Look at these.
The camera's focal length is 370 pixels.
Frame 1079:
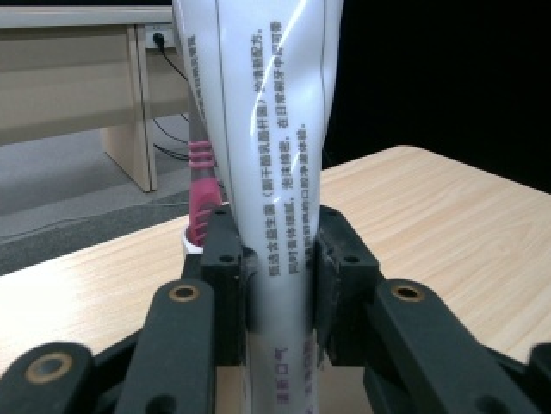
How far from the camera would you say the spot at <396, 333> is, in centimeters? 6.3
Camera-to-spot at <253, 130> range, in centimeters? 8.1
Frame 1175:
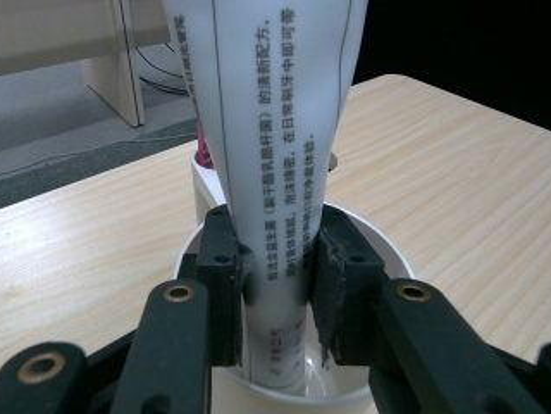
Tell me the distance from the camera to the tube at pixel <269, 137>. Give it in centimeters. 6.7
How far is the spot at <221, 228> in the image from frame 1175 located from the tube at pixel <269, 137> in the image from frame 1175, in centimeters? 3.1
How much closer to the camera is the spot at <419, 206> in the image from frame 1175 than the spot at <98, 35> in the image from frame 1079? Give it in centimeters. 86.6
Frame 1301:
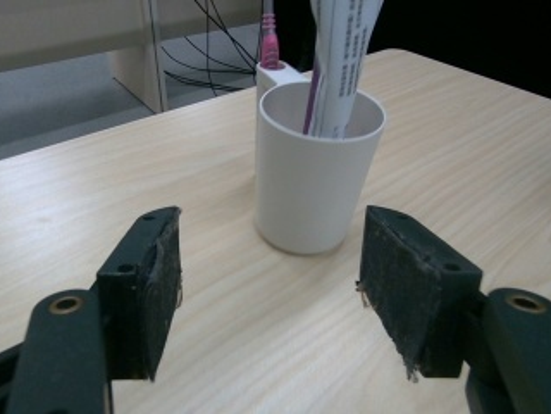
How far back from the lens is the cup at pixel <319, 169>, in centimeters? 22.8
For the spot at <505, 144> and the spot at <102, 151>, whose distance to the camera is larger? spot at <505, 144>
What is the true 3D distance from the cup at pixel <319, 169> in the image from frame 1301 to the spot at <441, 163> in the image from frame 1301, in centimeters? 19.6
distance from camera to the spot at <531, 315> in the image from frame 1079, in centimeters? 25.7
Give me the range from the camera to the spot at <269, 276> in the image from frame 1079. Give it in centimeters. 8.8
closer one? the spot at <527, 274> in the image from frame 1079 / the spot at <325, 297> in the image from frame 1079 spot at <325, 297> in the image from frame 1079
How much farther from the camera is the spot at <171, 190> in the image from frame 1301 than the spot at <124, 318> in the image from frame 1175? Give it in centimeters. 10.2
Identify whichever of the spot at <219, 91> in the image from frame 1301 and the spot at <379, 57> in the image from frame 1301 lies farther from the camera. spot at <219, 91> in the image from frame 1301
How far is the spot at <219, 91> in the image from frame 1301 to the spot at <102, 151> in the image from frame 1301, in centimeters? 154.8
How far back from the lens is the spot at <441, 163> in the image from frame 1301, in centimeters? 37.2
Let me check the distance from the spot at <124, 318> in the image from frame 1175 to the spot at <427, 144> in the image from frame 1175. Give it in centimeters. 32.0
